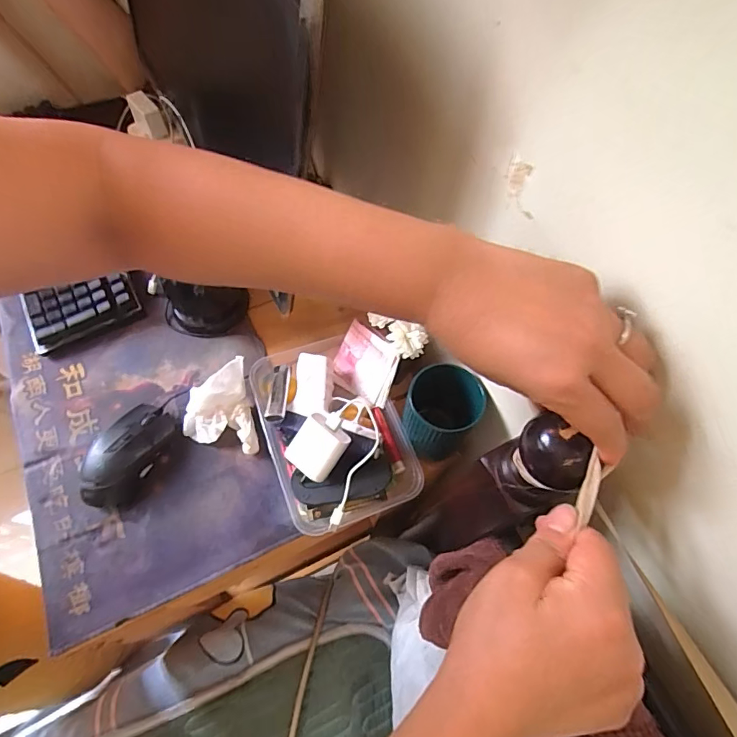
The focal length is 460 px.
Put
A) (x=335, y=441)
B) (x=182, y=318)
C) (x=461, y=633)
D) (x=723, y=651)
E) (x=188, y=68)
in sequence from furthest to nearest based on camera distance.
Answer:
(x=188, y=68) → (x=182, y=318) → (x=335, y=441) → (x=723, y=651) → (x=461, y=633)

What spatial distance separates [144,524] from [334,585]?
27.8cm

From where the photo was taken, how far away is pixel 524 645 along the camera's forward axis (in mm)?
215

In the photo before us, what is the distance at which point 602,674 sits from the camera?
0.21 m

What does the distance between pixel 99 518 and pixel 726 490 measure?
0.54 m

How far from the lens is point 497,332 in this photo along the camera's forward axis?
0.24m

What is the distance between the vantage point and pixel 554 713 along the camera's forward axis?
218 mm

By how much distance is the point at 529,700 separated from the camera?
0.700 ft

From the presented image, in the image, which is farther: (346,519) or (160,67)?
(160,67)

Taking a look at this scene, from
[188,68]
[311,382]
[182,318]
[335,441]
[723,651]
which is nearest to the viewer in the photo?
[723,651]

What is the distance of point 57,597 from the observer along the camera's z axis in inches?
17.92

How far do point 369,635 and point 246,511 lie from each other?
25.2cm

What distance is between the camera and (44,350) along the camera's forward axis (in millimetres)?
554

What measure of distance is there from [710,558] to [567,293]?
0.624 feet

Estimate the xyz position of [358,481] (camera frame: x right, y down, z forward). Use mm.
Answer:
(-10, 113, 463)

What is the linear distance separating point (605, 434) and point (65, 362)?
1.925 feet

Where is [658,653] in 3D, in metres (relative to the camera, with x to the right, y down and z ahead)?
(0.214, 0.211, 0.343)

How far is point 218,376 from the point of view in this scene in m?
0.50

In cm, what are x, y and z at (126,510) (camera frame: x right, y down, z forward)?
(-25.9, 15.1, 49.3)

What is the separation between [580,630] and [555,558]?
1.59 inches

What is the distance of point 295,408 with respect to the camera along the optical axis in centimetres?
50.5

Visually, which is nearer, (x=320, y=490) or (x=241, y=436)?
(x=320, y=490)
